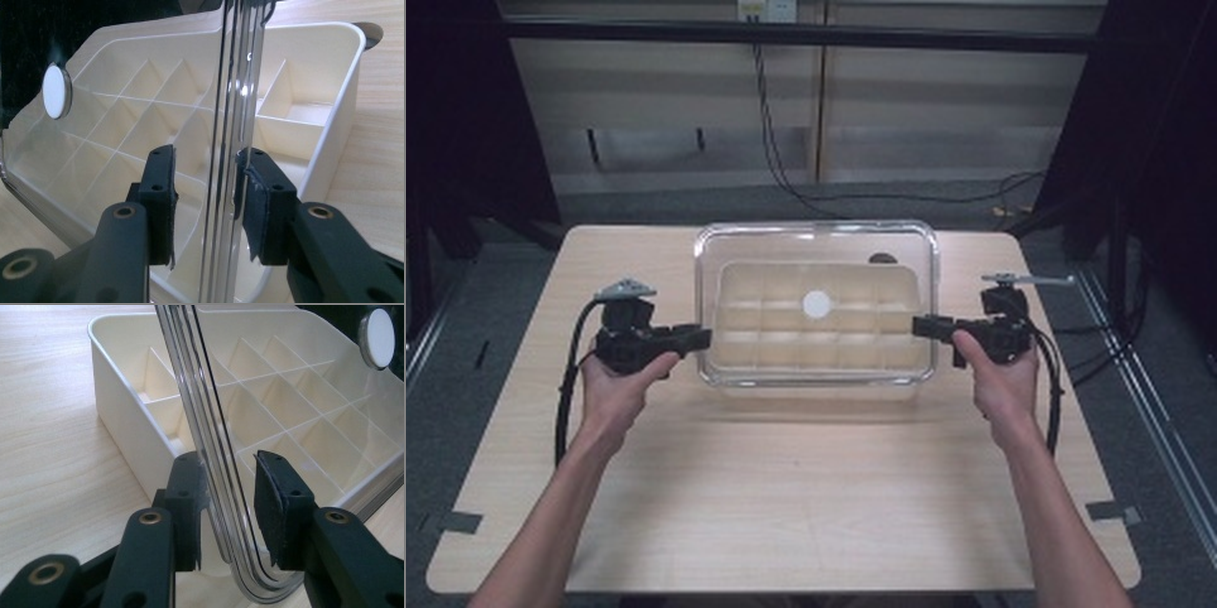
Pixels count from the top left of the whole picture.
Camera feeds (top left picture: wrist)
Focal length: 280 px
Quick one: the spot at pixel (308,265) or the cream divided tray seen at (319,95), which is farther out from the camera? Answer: the cream divided tray seen at (319,95)
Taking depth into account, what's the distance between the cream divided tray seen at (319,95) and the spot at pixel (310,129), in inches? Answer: 2.7 inches
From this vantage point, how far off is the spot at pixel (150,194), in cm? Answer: 7.3 centimetres
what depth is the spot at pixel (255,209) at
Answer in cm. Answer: 8.2 centimetres
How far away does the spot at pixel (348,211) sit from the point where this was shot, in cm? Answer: 19.4 centimetres
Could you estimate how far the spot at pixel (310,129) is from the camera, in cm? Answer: 19.1 centimetres
